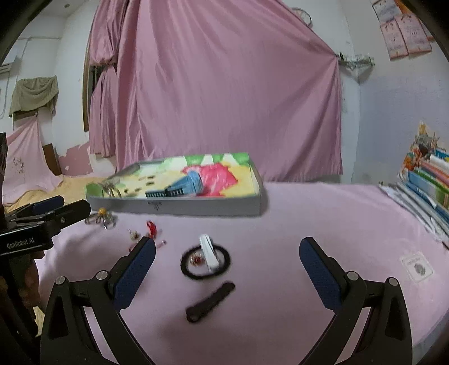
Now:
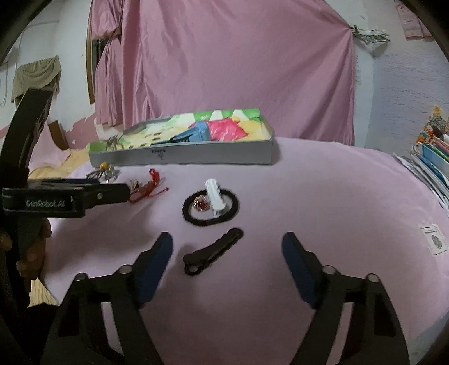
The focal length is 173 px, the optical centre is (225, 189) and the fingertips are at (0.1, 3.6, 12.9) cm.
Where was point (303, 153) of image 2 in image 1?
[291, 199]
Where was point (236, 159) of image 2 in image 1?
[227, 212]
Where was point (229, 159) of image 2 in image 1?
[220, 212]
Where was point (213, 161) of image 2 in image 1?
[205, 214]
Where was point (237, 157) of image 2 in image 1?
[228, 210]
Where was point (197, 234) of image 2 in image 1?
[195, 288]
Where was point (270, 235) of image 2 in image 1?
[260, 287]
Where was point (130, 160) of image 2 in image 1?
[126, 207]
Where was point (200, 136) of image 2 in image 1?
[193, 187]
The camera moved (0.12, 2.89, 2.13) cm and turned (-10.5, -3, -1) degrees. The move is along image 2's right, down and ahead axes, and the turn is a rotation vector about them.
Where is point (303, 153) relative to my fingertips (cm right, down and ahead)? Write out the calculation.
Same point in image 1: (291, 199)
Lens distortion: too large to triangulate
Estimated depth ~ 27.5 cm
Right of the camera ~ 13.6 cm
Down from the camera ~ -6.3 cm
Offset = (right, down, depth) - fingertips = (13.6, -6.3, 27.5) - (0.1, 3.6, 12.9) = (13.5, -9.9, 14.6) cm
Is that point where the fingertips would close? no
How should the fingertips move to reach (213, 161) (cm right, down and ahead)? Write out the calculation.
Same point in image 1: (205, 214)
Lens distortion: small
Corrected for the turn = (205, 214) rotated by (10.5, 3, 1) degrees = (214, 182)
Disparity in y = 182 - 161 = 21 px
Pixels from centre = 182 - 189 = -7 px
Depth = (focal length * move down - pixels from centre * move ahead) / disparity = (173 * 2.89 - (-7) * 2.13) / 21 = (499.97 - (-14.91)) / 21 = 514.88 / 21 = 24.5 cm
Right of the camera = (x - centre x) * depth / focal length = (213 - 225) * 24.5 / 173 = -1.7 cm
Down from the camera = (y - centre y) * depth / focal length = (161 - 189) * 24.5 / 173 = -4.0 cm
Offset = (right, down, depth) - fingertips = (-1.7, -4.0, 24.5) - (0.1, 3.6, 12.9) = (-1.8, -7.6, 11.6) cm
Is that point where the fingertips would close? no
